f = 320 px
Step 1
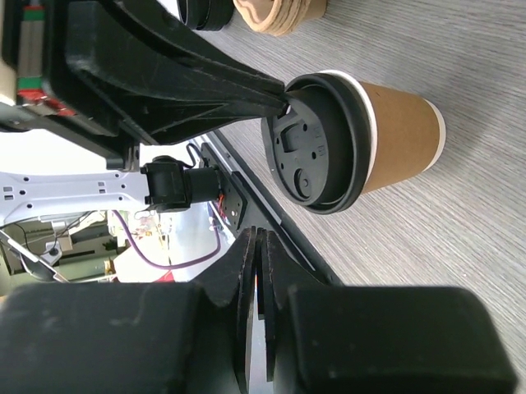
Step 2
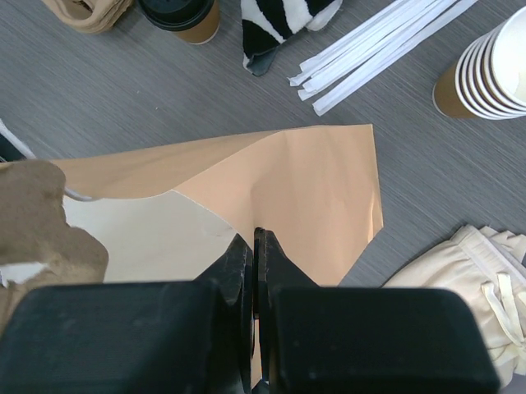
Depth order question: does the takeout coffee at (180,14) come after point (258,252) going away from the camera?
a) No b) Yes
b
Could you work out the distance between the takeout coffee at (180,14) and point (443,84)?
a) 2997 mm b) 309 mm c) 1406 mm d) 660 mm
b
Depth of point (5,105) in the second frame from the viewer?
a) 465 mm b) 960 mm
a
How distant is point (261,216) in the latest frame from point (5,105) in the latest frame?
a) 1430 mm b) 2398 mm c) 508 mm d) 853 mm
c
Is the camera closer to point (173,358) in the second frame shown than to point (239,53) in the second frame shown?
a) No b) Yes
b
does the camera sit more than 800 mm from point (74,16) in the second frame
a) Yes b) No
b
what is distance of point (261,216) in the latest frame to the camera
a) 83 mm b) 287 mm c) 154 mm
c
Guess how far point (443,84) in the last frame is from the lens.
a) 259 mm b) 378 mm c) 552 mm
b
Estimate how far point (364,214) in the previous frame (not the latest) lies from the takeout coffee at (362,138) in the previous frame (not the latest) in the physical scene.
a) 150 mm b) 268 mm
a
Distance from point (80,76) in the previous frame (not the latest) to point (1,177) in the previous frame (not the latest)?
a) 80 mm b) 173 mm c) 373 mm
c
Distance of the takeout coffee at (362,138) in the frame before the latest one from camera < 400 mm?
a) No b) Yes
b
